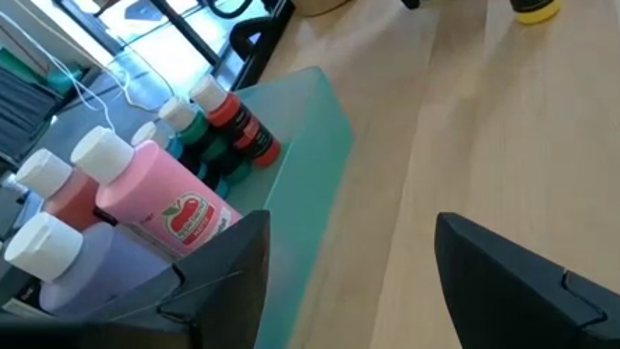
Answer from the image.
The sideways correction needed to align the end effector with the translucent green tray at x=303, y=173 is 1.5 cm to the left.
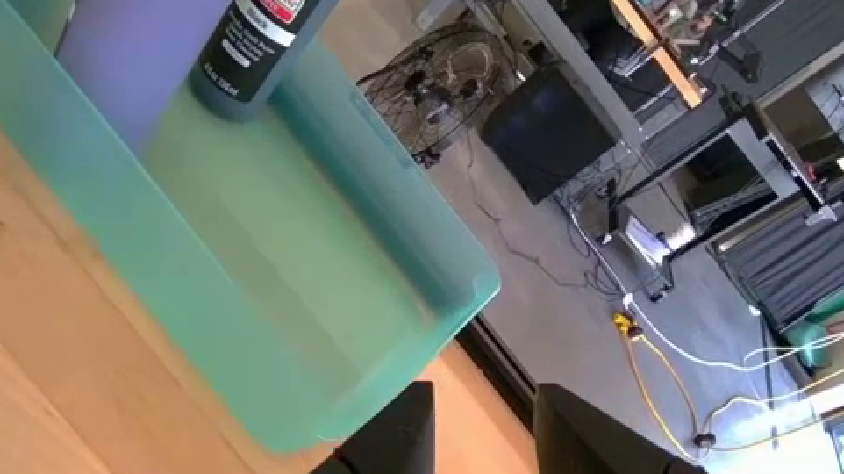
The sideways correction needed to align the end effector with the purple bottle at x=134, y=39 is 13.4 cm to the left.
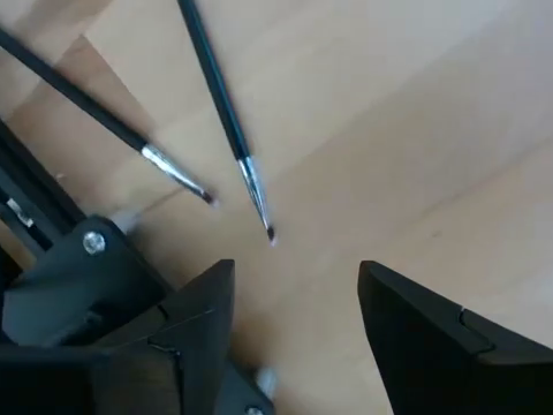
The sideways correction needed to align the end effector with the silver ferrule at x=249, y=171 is 1.5 cm to the left.
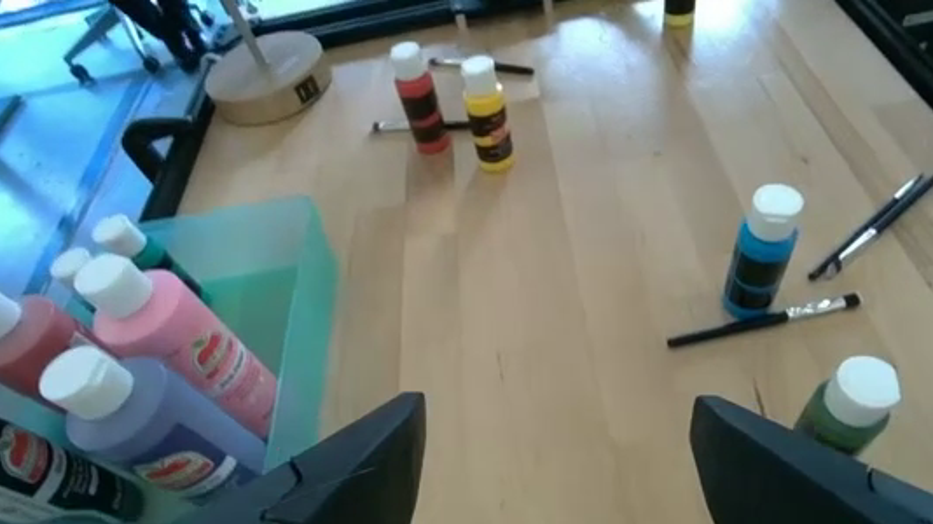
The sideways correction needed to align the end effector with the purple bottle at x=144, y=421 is 17.6 cm to the left.
